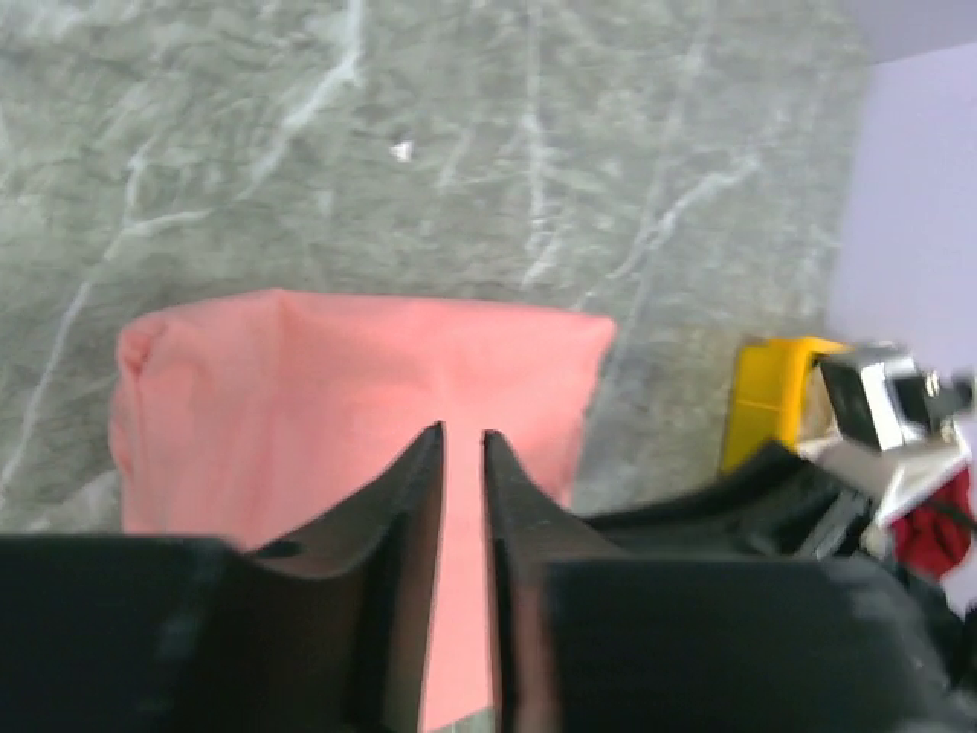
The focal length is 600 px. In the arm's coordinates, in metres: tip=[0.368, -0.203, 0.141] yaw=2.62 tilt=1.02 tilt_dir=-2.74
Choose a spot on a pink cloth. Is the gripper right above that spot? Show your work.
Pink cloth: pixel (266, 403)
Going straight down, the gripper lands at: (270, 385)
Offset right in the picture ≈ 0.000 m
Offset up in the picture ≈ -0.007 m
Picture right, in the arm's axes = (cos(yaw), sin(yaw)) = (cos(2.62), sin(2.62)) = (-0.867, 0.498)
Picture up, in the arm's axes = (-sin(yaw), cos(yaw)) = (-0.498, -0.867)
Move = offset right × picture right + offset up × picture up = 0.000 × (-0.867, 0.498) + (-0.007) × (-0.498, -0.867) = (0.003, 0.006) m
Goal = tip + move = (0.368, -0.203) + (0.003, 0.006) = (0.371, -0.197) m
Length of the move = √(0.003² + 0.006²) = 0.007 m
Lined up (within 0.02 m)? 0.007 < 0.02, so yes
